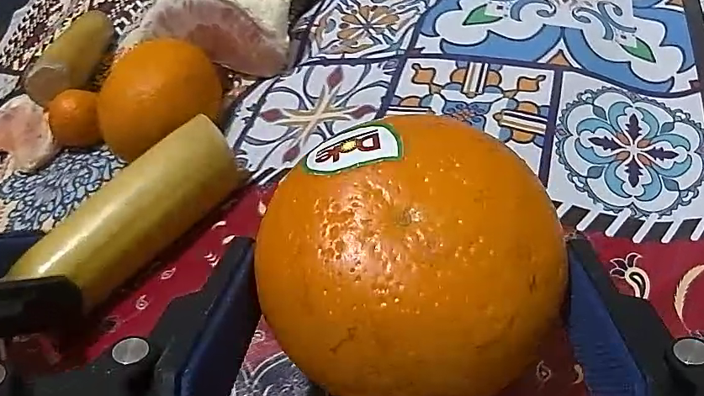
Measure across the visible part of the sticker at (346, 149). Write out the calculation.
Physical size ≈ 2.0 cm
Endpoints: (305, 158), (399, 138)
Apparent size = sqrt((399 - 305)^2 + (158 - 138)^2) = 96 px
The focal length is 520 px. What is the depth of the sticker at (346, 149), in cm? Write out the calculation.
Depth = focal length * physical size / apparent size = 520 * 2.0 / 96 = 10.8 cm
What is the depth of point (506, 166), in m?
0.101
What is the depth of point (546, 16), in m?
0.236
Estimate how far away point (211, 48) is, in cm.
26.7
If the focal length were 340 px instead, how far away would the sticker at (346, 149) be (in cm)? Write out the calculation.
Depth = focal length * physical size / apparent size = 340 * 2.0 / 96 = 7.1 cm
